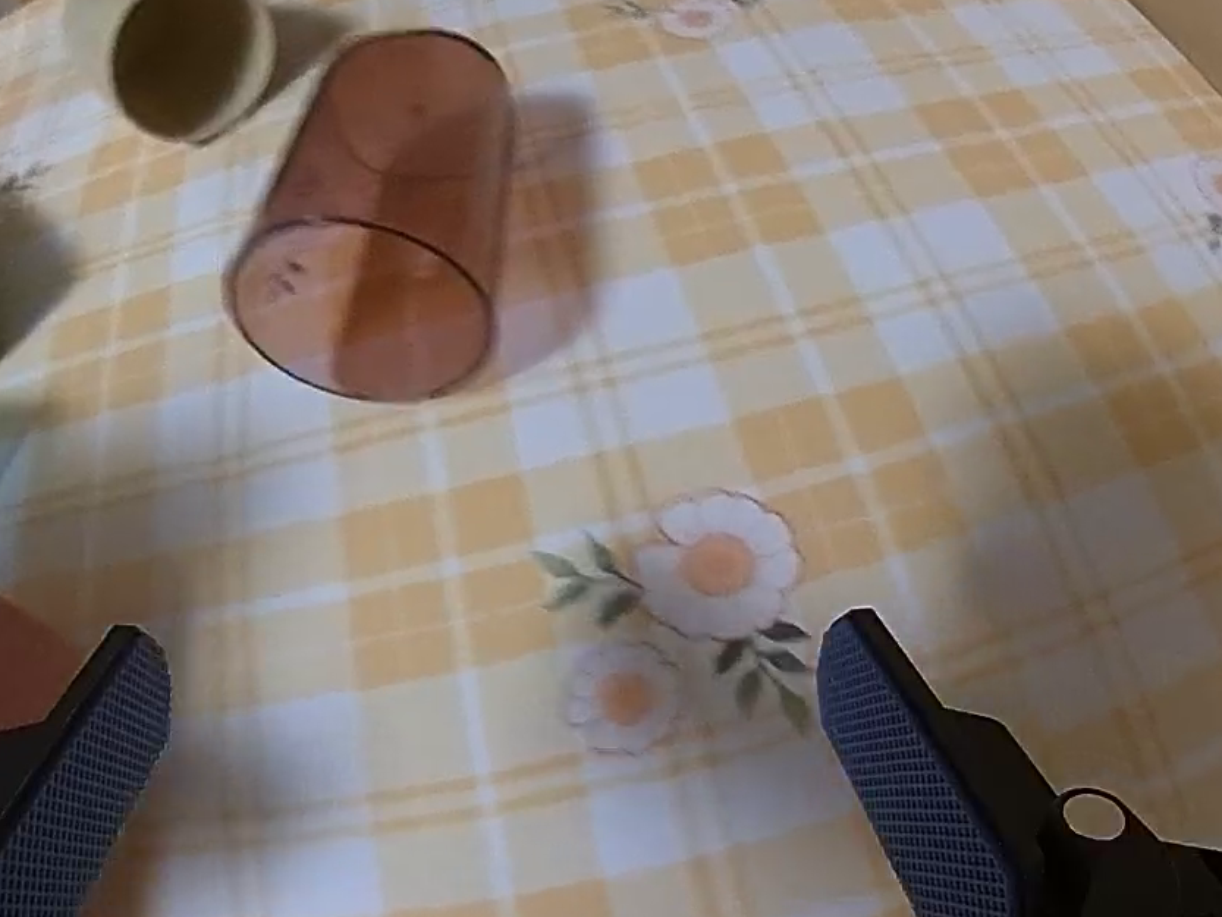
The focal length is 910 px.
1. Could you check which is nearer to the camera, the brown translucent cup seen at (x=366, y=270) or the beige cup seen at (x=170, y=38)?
brown translucent cup
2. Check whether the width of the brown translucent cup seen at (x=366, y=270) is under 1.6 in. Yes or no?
No
